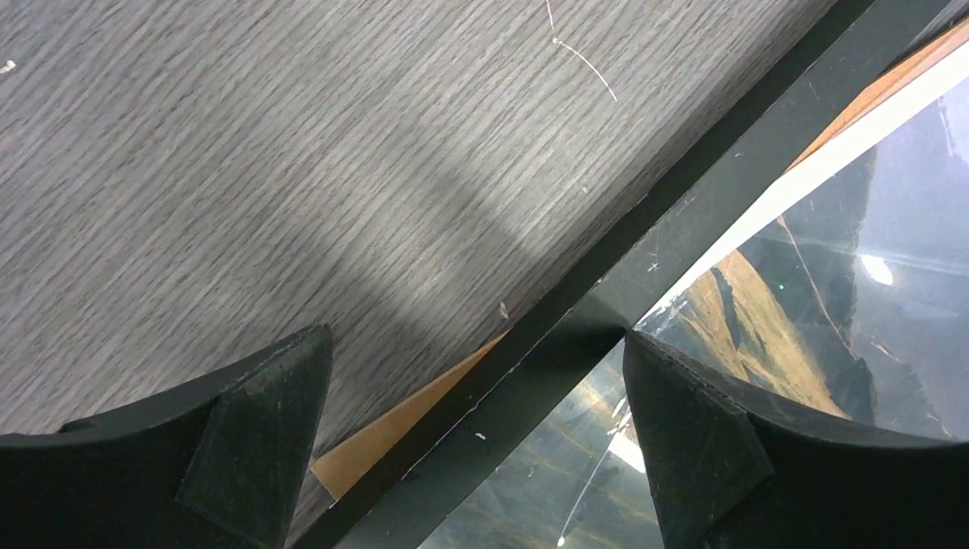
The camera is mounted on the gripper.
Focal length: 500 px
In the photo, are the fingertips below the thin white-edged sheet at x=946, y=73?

yes

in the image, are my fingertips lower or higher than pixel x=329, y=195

lower

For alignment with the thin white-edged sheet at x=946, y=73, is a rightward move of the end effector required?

yes

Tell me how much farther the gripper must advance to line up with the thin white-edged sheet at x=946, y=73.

around 10.4 cm

